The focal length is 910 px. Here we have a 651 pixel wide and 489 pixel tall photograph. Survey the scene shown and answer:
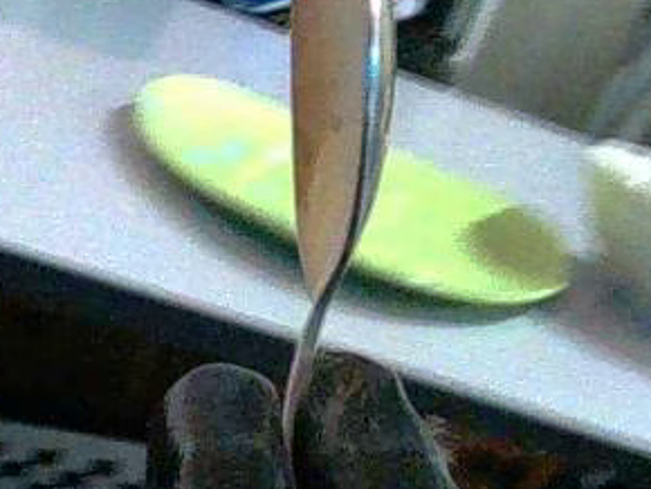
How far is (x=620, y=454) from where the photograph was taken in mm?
360

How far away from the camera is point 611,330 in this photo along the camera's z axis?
1.531ft

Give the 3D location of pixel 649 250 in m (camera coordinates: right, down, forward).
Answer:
(0.154, 0.004, 0.463)

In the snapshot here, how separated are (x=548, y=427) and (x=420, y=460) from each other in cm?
29.2

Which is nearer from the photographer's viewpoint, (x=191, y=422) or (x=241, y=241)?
(x=191, y=422)

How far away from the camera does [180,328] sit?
0.319 metres

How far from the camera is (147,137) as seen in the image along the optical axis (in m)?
0.467

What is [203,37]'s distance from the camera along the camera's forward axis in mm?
836

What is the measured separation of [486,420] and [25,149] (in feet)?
0.767

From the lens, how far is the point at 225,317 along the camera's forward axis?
12.73 inches

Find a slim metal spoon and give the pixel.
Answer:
[331, 72]

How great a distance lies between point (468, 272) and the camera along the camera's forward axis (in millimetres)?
471

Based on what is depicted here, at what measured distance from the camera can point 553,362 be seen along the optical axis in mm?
408

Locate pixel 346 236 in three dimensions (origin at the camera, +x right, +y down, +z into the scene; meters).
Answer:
(0.002, -0.001, 0.108)

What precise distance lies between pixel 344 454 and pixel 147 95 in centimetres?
43.6

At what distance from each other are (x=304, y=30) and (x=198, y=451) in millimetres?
62
